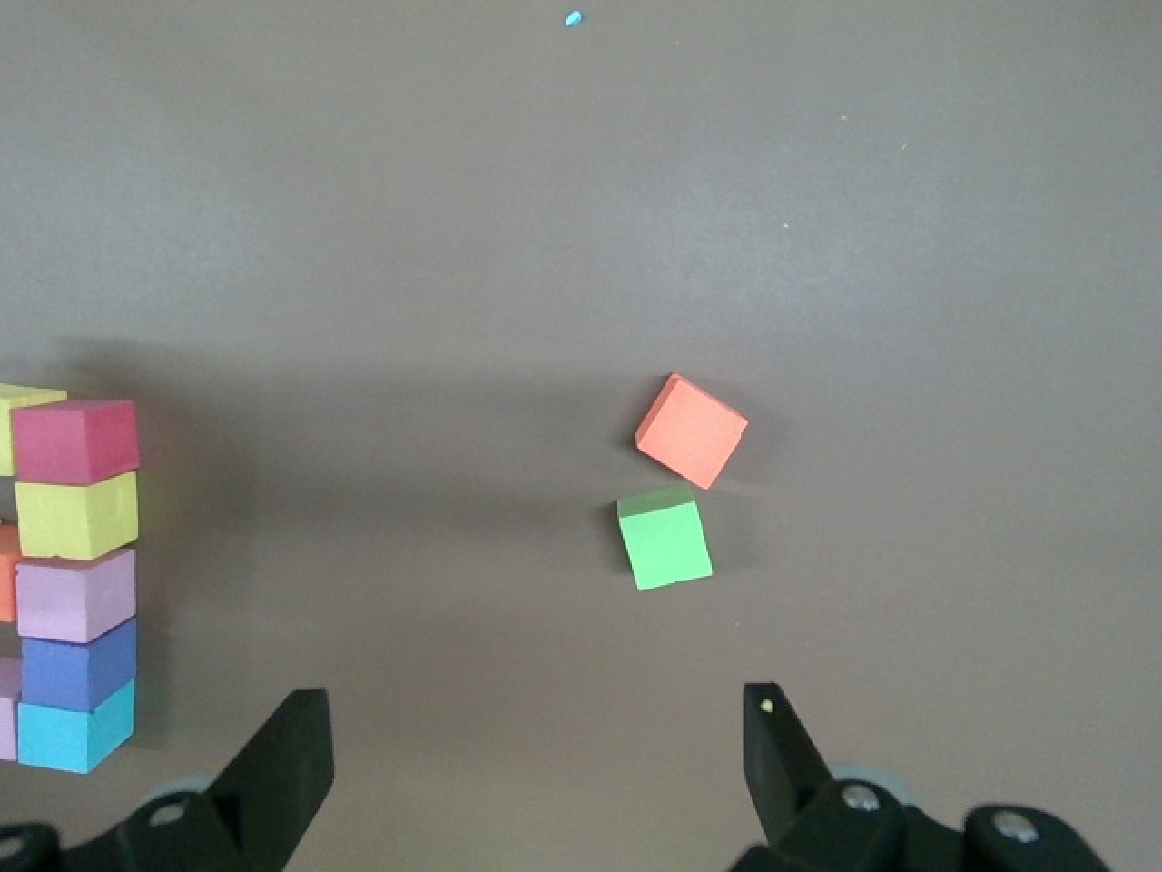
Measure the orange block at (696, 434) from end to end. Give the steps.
Physical size ≈ 6.6 cm
Endpoints: (652, 407), (729, 455)
Size in pixels = √((729 − 652)² + (455 − 407)²) = 91 px
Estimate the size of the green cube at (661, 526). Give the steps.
Physical size ≈ 7.0 cm
Endpoints: (653, 493), (675, 581)
Size in pixels = √((675 − 653)² + (581 − 493)²) = 91 px
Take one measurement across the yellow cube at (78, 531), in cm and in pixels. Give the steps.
Physical size ≈ 6.1 cm
Endpoints: (75, 486), (81, 559)
Size in pixels = √((81 − 75)² + (559 − 486)²) = 73 px
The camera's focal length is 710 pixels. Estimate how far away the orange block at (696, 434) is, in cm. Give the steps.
Distance from the camera = focal length × physical size ÷ size in pixels = 710 × 6.6 ÷ 91 = 51.5 cm
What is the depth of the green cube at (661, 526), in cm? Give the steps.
Distance from the camera = focal length × physical size ÷ size in pixels = 710 × 7.0 ÷ 91 = 54.6 cm
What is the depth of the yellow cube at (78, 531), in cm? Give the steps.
Distance from the camera = focal length × physical size ÷ size in pixels = 710 × 6.1 ÷ 73 = 59.3 cm
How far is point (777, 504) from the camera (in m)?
0.57
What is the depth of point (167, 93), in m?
0.55
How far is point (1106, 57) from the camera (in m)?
0.50
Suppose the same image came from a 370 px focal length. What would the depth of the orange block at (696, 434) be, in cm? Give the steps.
Distance from the camera = focal length × physical size ÷ size in pixels = 370 × 6.6 ÷ 91 = 26.8 cm
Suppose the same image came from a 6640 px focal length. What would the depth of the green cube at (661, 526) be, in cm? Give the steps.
Distance from the camera = focal length × physical size ÷ size in pixels = 6640 × 7.0 ÷ 91 = 510.8 cm
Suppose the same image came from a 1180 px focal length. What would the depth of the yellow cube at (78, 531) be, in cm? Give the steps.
Distance from the camera = focal length × physical size ÷ size in pixels = 1180 × 6.1 ÷ 73 = 98.6 cm
